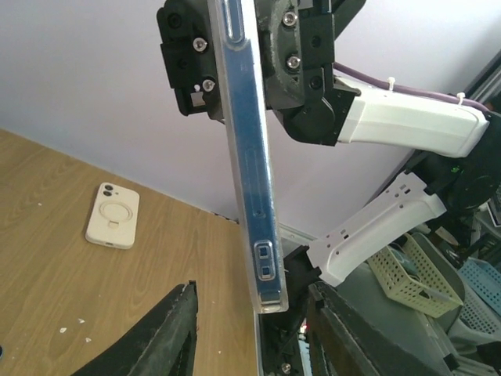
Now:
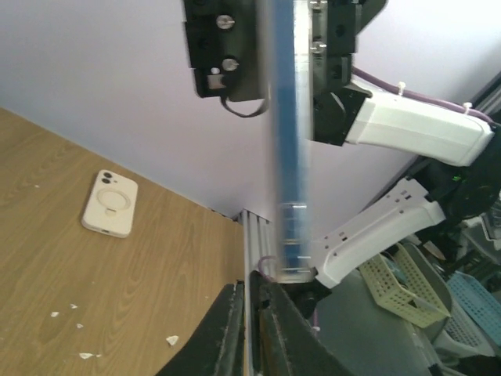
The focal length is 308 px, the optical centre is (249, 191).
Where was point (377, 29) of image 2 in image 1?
[367, 21]
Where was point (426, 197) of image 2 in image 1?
[425, 190]
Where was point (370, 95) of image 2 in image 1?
[359, 94]
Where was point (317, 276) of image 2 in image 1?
[320, 276]
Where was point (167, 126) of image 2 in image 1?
[164, 134]
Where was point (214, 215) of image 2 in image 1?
[218, 218]
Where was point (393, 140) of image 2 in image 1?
[385, 136]
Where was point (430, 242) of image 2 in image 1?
[441, 228]
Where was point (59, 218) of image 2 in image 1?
[62, 234]
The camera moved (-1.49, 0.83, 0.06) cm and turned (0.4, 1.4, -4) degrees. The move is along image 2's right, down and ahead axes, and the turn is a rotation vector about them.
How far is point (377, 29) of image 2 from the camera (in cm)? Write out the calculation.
Match in image 1: (367, 21)
Lens distortion: small
Without the rotation = (367, 21) rotated by (-0.4, -1.4, 4) degrees = (369, 34)
Disparity in x = 369 - 377 = -8 px, too small to triangulate
Depth by eye ~ 57.7 cm
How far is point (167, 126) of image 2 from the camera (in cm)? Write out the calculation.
Match in image 1: (164, 134)
Lens distortion: small
Without the rotation = (164, 134) rotated by (-0.4, -1.4, 4) degrees = (160, 130)
Disparity in x = 160 - 167 = -7 px, too small to triangulate
Depth by eye ~ 67.2 cm
